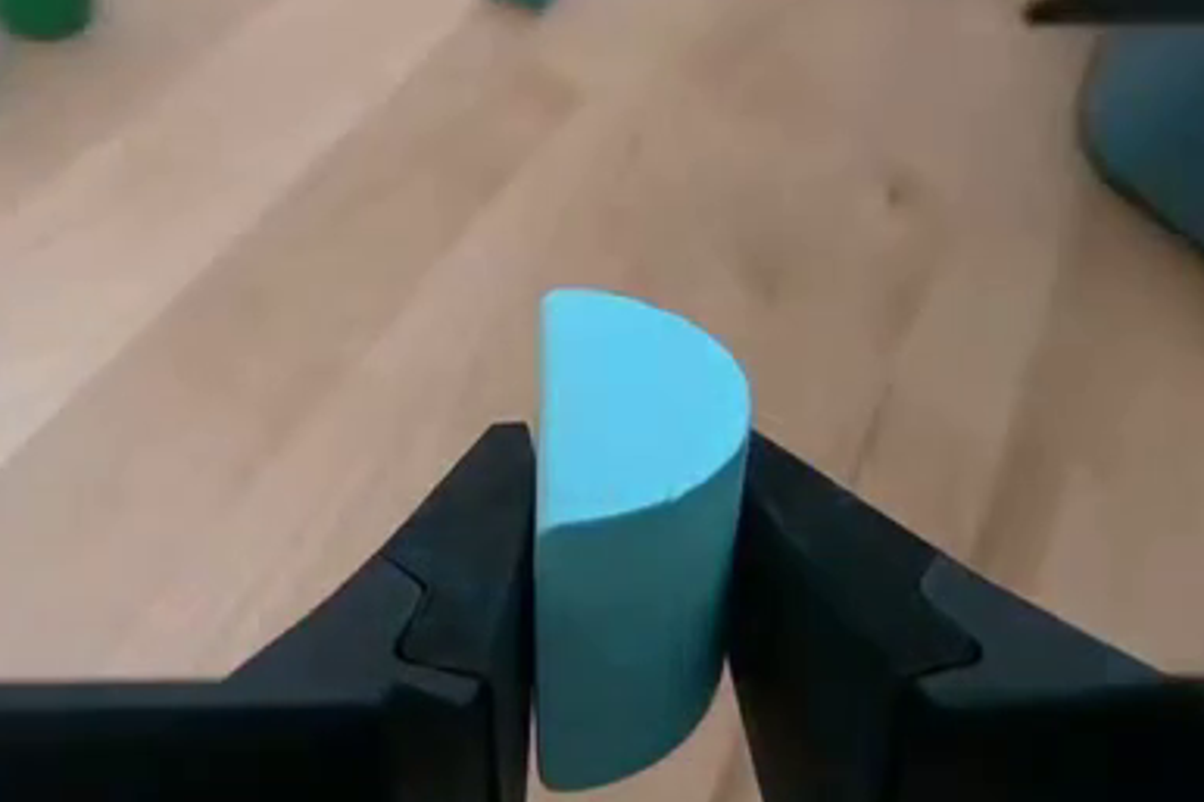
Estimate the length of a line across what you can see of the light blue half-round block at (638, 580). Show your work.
Real size ≈ 4.2 cm
Endpoints: (632, 774), (647, 303)
Size in pixels = sqrt((647 - 632)^2 + (774 - 303)^2) = 471 px
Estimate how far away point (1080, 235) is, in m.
0.415
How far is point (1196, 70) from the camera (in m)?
0.391
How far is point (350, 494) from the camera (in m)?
0.257
